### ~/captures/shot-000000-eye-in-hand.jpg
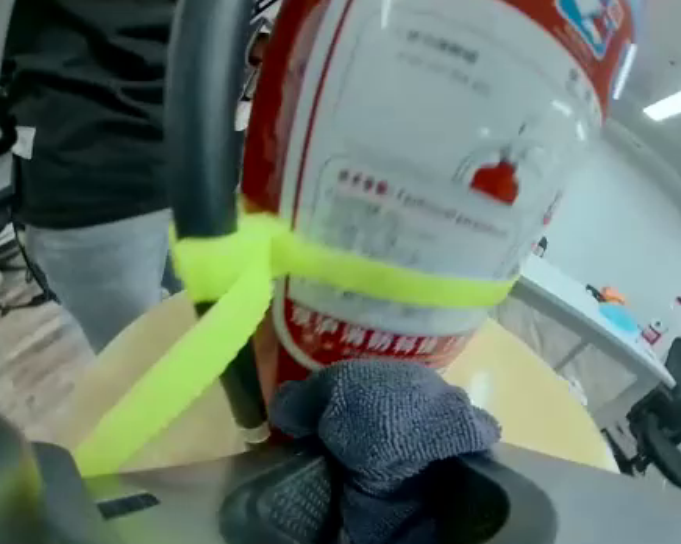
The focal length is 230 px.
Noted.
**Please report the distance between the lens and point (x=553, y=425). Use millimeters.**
189

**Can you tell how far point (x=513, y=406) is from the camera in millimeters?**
216

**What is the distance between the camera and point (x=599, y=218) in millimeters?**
2464

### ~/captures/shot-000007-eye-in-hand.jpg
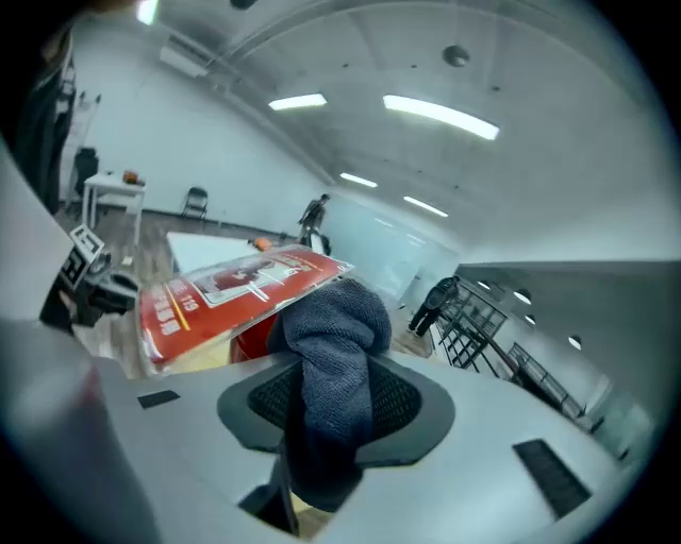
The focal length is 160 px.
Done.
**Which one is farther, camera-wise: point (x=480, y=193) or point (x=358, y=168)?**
point (x=358, y=168)

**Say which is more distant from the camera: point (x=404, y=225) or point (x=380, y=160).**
point (x=404, y=225)

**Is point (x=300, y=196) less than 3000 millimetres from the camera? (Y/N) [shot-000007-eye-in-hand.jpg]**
N

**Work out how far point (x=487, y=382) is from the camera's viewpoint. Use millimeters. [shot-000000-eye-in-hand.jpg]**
249

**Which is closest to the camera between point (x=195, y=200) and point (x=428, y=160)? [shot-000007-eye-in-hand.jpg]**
point (x=195, y=200)

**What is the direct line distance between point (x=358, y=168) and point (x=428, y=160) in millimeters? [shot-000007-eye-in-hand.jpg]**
2748

